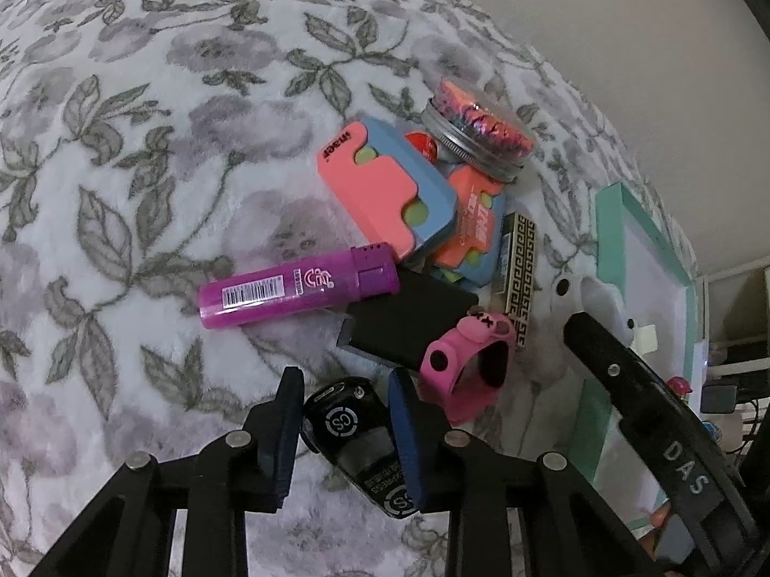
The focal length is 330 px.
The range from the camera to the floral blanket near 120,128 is 5.2in.
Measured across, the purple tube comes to 0.7in.
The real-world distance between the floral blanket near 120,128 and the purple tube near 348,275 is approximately 5.8in.
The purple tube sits 4.7in from the camera.
